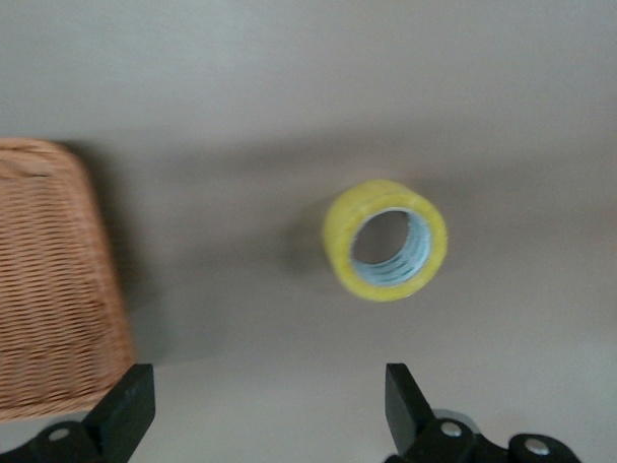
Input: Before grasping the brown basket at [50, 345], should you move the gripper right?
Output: No.
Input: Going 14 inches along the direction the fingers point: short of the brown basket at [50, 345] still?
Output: No.
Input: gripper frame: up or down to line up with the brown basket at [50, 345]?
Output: Down.
